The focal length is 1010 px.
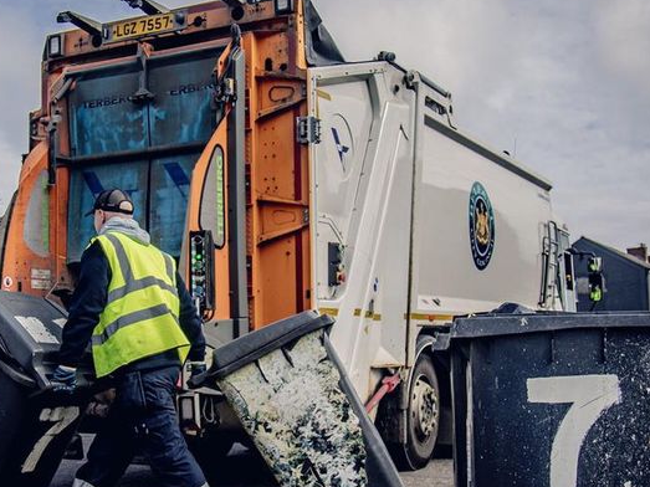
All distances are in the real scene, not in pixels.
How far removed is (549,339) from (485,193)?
6.68 metres

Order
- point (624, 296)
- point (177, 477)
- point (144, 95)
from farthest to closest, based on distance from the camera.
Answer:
point (624, 296) → point (144, 95) → point (177, 477)

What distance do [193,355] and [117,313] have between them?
0.56m

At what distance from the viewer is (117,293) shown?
454cm

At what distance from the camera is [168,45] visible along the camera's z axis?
695 centimetres

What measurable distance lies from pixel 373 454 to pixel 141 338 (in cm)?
119

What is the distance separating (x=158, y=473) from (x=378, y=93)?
3.66 meters

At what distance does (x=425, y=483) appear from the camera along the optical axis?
708cm

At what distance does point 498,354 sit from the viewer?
10.2 feet

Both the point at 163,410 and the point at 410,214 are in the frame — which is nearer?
the point at 163,410

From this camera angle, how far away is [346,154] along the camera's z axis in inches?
271

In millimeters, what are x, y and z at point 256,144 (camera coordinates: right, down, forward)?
(-435, -625, 6413)

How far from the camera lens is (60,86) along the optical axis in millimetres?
7044

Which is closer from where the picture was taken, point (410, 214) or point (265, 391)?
point (265, 391)

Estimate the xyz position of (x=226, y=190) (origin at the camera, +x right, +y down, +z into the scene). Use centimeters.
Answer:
(-61, -33, 621)

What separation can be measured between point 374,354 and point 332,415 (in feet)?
7.99

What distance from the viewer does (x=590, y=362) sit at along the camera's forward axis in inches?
121

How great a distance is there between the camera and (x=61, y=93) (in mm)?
7015

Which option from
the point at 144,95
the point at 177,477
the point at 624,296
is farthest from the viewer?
the point at 624,296

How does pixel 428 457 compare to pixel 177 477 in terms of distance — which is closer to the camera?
pixel 177 477

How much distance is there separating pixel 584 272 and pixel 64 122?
25.4 ft

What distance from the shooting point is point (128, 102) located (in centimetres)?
690

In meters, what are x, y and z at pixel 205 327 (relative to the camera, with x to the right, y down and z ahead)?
(-0.73, 0.51, 6.11)
